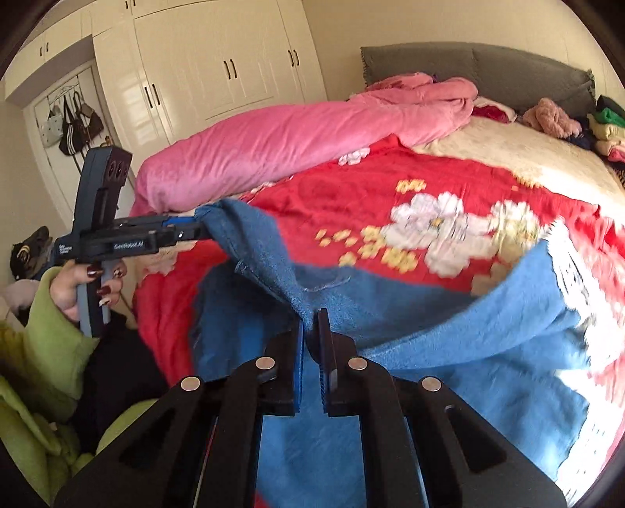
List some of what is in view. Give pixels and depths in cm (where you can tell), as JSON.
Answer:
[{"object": "pants", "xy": [488, 344], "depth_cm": 14.5}, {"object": "green sleeve", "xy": [55, 348]}]

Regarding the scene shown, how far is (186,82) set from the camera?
1481mm

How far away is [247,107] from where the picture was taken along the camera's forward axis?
6.491 ft

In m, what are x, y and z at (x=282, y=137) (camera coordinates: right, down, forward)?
(-0.067, -0.291, 0.533)

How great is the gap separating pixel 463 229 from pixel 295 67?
8.926 feet

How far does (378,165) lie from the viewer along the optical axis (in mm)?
513

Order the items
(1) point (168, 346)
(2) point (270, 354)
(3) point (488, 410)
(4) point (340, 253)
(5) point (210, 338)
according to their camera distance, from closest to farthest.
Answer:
(2) point (270, 354)
(3) point (488, 410)
(5) point (210, 338)
(1) point (168, 346)
(4) point (340, 253)

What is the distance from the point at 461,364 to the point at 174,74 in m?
2.428

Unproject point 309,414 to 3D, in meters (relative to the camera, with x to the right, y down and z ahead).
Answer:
(0.000, 0.123, 0.159)

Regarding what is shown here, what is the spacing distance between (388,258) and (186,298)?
0.268 metres

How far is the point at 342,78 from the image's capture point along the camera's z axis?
2.124 meters

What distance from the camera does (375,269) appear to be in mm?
266

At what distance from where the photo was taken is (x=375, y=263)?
273 mm

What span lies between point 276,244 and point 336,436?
0.148m

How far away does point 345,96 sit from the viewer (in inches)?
90.00

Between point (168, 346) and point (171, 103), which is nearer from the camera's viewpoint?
point (168, 346)

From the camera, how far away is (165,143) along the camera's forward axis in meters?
1.654

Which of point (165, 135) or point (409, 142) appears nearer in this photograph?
point (409, 142)
